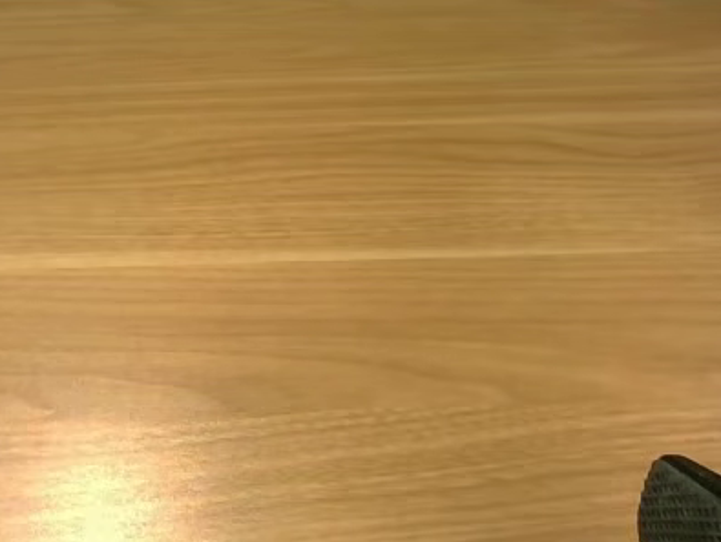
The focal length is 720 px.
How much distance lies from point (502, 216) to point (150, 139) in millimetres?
184

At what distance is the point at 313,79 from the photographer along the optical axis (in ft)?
1.393

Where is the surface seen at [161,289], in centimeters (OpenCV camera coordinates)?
(-8.3, 0.8, 29.1)

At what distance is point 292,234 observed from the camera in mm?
321

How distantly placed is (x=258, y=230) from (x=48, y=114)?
0.511 ft

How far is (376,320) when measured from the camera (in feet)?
0.942

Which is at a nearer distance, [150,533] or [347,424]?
[150,533]

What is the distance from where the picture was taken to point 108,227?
316 mm

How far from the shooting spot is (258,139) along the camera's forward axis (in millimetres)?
375

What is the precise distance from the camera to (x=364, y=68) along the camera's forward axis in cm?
43.8

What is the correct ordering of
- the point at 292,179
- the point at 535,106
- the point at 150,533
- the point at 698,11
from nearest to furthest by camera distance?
the point at 150,533 < the point at 292,179 < the point at 535,106 < the point at 698,11

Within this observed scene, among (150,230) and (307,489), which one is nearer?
(307,489)

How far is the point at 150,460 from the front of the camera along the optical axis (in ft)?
0.765

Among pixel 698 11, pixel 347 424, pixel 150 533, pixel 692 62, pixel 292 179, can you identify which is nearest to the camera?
pixel 150 533

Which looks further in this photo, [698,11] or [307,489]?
[698,11]

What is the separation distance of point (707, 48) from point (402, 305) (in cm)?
32.8

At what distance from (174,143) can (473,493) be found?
23.4cm

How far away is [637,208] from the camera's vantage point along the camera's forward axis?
1.156ft

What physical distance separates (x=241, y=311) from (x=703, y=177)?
9.72 inches

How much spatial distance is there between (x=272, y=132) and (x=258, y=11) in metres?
0.154

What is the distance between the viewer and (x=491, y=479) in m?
0.240

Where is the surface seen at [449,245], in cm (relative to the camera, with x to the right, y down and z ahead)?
(3.9, -1.2, 32.3)

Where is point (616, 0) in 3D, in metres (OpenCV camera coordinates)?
(0.187, -0.199, 0.536)
